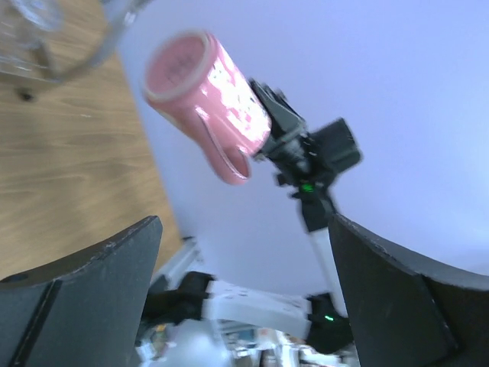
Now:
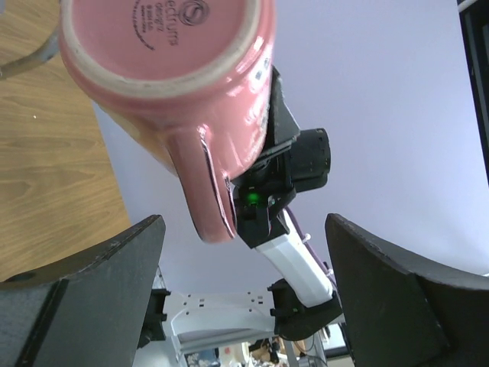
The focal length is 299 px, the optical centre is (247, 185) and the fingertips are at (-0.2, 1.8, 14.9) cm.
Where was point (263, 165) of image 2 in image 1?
[298, 157]
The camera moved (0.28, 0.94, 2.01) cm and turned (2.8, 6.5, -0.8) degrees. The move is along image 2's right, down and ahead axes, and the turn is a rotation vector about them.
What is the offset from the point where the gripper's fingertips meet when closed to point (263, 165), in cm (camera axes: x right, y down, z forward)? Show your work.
Same point in image 1: (298, 157)
Lens distortion: small
Without the rotation = (298, 157) rotated by (-2.8, -6.5, 0.8) degrees = (264, 172)
Parallax in y = 172 - 165 = 7 px, too small to triangulate
Depth by eye ≈ 35.5 cm
Right of the camera = (x - centre x) × depth / focal length = (263 - 247) × 35.5 / 299 = 1.9 cm
Down from the camera = (y - centre y) × depth / focal length = (165 - 185) × 35.5 / 299 = -2.4 cm
From the fingertips = (right, down, depth) - fingertips = (1.9, -2.4, 35.5) - (-0.2, 1.8, 14.9) = (2.1, -4.2, 20.6) cm
Between the fingers? no
